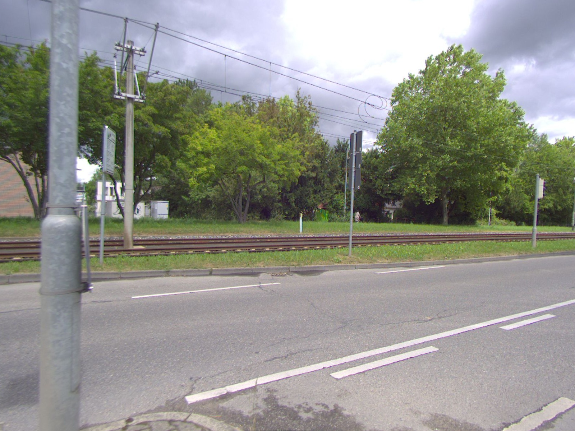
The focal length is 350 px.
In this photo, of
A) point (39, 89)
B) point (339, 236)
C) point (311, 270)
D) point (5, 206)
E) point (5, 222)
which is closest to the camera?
point (39, 89)

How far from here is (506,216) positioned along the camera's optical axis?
214 feet

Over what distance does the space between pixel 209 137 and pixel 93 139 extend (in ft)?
20.6

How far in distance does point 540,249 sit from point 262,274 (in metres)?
13.2

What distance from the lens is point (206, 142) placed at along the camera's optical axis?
2124 centimetres

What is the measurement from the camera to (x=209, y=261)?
8.80 m

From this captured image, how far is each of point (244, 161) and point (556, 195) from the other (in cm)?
6387

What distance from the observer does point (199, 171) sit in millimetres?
20800

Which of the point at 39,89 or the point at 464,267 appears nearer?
the point at 39,89

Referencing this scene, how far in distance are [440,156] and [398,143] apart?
5002 mm

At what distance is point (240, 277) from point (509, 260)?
9.46 m

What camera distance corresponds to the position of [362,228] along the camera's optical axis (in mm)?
24775

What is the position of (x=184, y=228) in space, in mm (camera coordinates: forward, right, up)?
(18460, -5393, -648)

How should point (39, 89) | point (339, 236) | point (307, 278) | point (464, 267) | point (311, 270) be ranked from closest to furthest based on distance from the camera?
point (39, 89), point (307, 278), point (311, 270), point (464, 267), point (339, 236)

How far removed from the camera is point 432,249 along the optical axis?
41.3 feet

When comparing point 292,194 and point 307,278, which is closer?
point 307,278

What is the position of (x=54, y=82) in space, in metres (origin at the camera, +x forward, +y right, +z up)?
(1.53, -1.01, 0.55)

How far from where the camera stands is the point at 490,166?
38878mm

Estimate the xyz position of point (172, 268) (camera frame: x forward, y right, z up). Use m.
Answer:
(8.20, -2.68, -1.18)

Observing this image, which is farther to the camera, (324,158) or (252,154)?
(324,158)

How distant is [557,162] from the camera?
209 feet

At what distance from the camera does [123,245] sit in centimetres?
1298

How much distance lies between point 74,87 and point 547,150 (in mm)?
78845
